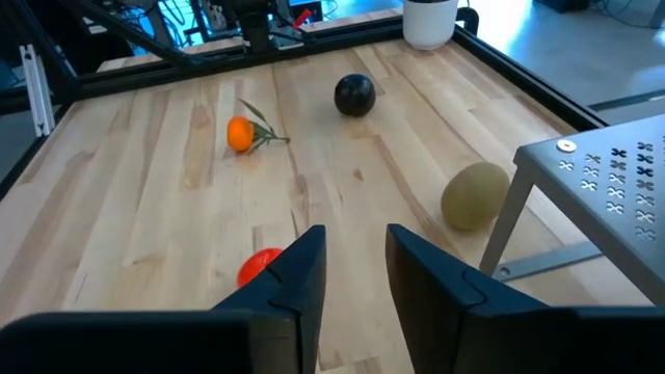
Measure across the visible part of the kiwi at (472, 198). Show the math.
Real size ~ 6.5 cm
Edges: (462, 229), (484, 162)
Apparent size = sqrt((484 - 462)**2 + (229 - 162)**2) = 71 px
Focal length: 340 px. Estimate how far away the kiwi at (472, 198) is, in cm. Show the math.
Depth = focal length * real size / apparent size = 340 * 6.5 / 71 = 31.1 cm
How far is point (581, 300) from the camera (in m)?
0.26
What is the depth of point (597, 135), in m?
0.20
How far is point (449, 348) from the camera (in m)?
0.07
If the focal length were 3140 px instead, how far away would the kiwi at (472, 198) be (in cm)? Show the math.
Depth = focal length * real size / apparent size = 3140 * 6.5 / 71 = 287.5 cm
